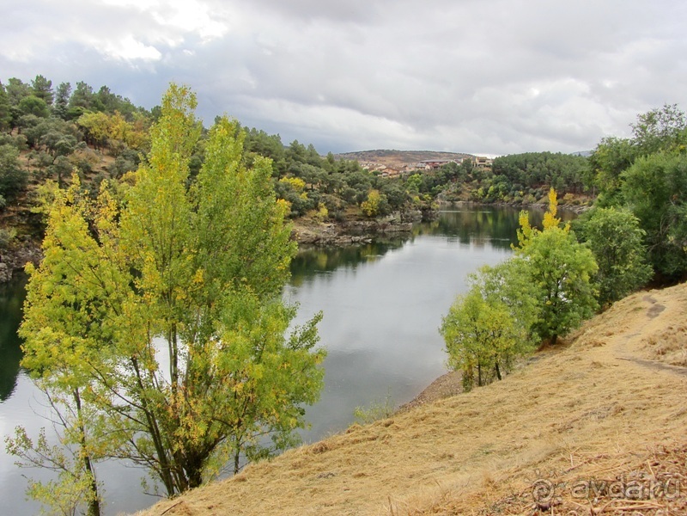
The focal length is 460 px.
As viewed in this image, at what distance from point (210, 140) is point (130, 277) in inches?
156

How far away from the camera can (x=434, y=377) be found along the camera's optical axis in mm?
24406

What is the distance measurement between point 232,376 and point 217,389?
97 cm

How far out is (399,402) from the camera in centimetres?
2177

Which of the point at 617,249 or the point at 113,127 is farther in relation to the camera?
the point at 113,127

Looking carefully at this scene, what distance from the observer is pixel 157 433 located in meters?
10.9

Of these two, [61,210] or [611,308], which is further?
[611,308]

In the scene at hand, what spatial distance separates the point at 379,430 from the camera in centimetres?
1066

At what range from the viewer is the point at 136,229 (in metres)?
10.3

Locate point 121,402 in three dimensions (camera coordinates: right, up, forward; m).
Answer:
(-10.06, -6.52, 20.62)

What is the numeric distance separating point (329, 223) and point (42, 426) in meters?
62.4

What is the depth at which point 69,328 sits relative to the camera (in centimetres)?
1060

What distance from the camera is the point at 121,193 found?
33.7 meters

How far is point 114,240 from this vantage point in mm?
10977

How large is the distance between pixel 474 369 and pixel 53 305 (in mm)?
16153

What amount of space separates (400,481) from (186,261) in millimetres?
6515

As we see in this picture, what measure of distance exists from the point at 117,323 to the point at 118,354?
2.64 feet

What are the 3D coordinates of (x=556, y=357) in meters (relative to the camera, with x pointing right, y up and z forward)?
(7.39, -3.43, 15.77)

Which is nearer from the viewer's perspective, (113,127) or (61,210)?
(61,210)

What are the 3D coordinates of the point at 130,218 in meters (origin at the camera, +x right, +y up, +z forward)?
(-4.84, 0.91, 10.36)

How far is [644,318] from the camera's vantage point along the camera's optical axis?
17.7 meters

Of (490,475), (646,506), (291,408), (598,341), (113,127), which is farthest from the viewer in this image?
(113,127)

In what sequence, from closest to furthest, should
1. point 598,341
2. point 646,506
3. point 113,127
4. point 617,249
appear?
point 646,506 → point 598,341 → point 617,249 → point 113,127
